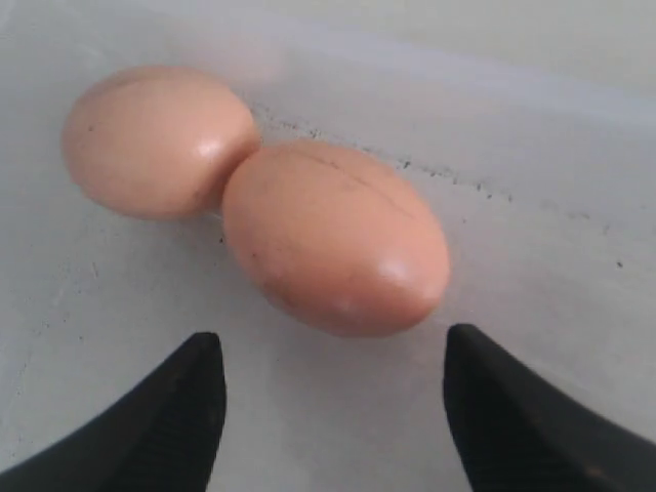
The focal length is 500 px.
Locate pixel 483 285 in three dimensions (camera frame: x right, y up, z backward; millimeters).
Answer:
(41, -16, -134)

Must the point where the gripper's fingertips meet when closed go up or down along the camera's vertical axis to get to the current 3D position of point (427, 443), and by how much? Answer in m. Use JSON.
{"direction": "down", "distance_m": 0.022}

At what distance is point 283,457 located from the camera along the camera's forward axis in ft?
0.464

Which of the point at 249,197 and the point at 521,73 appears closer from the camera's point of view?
the point at 249,197

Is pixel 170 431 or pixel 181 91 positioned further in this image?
pixel 181 91

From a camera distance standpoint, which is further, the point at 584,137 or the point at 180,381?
the point at 584,137

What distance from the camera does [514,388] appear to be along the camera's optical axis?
0.087m

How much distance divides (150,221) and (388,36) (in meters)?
0.097

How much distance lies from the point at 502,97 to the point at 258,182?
75 mm

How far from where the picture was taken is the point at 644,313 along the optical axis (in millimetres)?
122

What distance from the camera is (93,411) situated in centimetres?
16.2

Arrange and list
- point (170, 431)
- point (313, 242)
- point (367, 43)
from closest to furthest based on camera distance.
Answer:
point (170, 431) → point (313, 242) → point (367, 43)

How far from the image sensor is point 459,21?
0.490ft

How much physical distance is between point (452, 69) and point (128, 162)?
0.093m

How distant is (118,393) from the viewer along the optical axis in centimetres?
16.0

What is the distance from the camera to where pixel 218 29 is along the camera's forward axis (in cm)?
17.4

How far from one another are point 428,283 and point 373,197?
0.068 feet

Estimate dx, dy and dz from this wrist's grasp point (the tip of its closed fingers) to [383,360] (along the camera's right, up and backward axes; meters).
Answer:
(0.014, -0.003, -0.018)

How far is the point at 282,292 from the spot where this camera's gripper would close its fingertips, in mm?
24

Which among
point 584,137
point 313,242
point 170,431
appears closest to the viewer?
point 170,431

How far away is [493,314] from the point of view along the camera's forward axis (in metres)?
0.132

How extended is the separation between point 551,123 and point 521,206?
24 mm

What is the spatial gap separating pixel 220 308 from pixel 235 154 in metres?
0.053

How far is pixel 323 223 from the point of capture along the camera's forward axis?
106 mm

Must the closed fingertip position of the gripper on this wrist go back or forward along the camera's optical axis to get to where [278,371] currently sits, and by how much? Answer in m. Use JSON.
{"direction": "forward", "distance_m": 0.026}

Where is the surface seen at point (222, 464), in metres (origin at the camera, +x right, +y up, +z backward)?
(-0.030, -0.068, -0.146)

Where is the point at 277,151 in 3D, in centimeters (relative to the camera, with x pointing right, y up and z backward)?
(-1.1, 1.7, -11.5)
